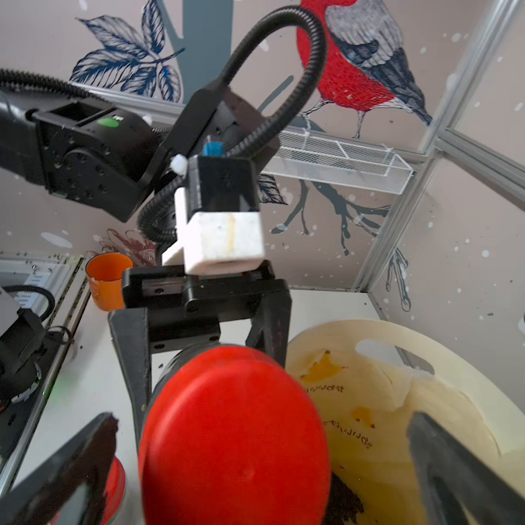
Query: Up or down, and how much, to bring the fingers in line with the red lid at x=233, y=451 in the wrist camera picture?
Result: In the gripper's frame, the red lid at x=233, y=451 sits relative to its pointing line, up or down, at 6 mm down.
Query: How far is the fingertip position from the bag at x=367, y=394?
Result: The separation between the fingertips and the bag measures 334 mm.
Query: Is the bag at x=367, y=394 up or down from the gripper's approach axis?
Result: In the end effector's frame, the vertical direction toward the bag at x=367, y=394 is down.
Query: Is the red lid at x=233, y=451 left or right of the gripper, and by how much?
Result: The side offset from the fingertips to the red lid at x=233, y=451 works out to 9 mm left.
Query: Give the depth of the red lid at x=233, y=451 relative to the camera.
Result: Seen from the camera, the red lid at x=233, y=451 lies at a depth of 94 mm.
